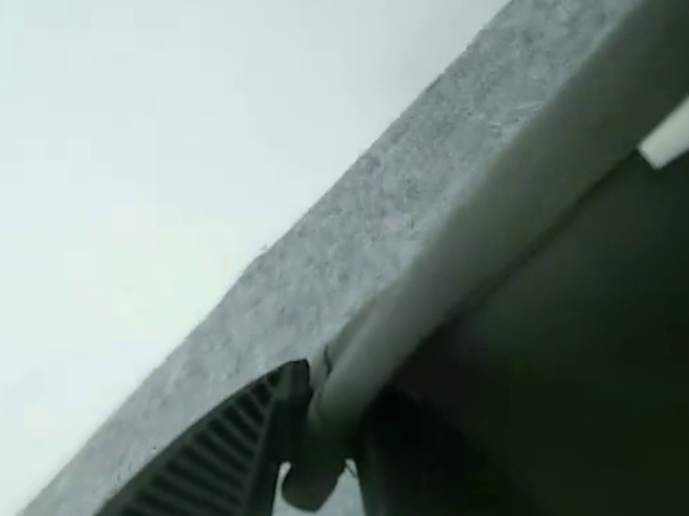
real distance the point at (491, 480) to the point at (352, 417)	3cm.
sensor-to-point at (352, 417) distance	12cm.
the point at (234, 450) depth from viewpoint	10cm.
the point at (383, 505) depth	9cm.
depth reading for the point at (491, 480)	10cm.
the point at (386, 444) camera range	11cm.
